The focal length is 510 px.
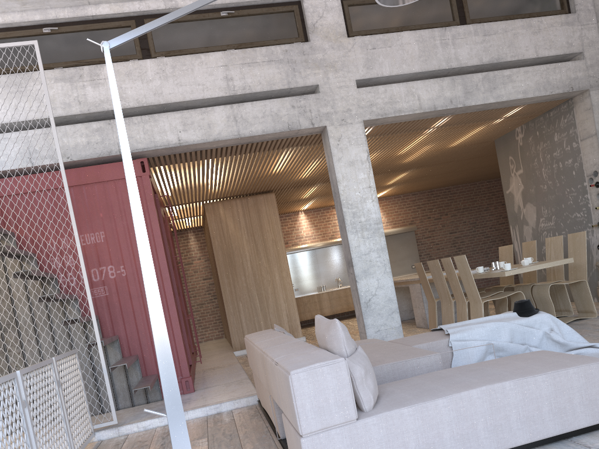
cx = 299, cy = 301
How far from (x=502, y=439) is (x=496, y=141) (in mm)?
8584

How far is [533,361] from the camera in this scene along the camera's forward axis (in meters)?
3.36

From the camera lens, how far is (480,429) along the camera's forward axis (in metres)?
2.96

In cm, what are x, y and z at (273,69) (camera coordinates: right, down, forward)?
(-35, -308, 680)

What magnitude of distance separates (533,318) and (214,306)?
10.4 meters

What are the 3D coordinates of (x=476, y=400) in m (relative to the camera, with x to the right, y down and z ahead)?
(1.02, 0.57, 2.95)

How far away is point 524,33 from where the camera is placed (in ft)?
24.5

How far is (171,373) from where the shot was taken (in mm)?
2845

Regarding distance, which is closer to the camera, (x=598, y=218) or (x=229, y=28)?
(x=229, y=28)

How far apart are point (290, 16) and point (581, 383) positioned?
610 cm

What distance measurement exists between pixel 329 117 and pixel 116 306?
377 cm

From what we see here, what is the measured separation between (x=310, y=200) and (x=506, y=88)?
6.42 m

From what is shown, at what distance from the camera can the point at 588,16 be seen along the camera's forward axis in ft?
25.2

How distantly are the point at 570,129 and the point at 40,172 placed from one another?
25.9 ft

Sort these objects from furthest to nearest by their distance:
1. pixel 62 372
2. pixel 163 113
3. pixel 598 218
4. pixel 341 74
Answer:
pixel 598 218, pixel 341 74, pixel 163 113, pixel 62 372

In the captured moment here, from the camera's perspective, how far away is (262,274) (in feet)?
35.1

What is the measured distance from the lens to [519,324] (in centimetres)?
510

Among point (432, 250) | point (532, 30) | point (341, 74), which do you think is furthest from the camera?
point (432, 250)

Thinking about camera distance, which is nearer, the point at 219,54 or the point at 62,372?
the point at 62,372

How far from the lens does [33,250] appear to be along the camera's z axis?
20.9 ft

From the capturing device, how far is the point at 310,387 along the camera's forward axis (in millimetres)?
2766

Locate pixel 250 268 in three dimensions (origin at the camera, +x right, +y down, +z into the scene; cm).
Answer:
(-101, -69, 1065)
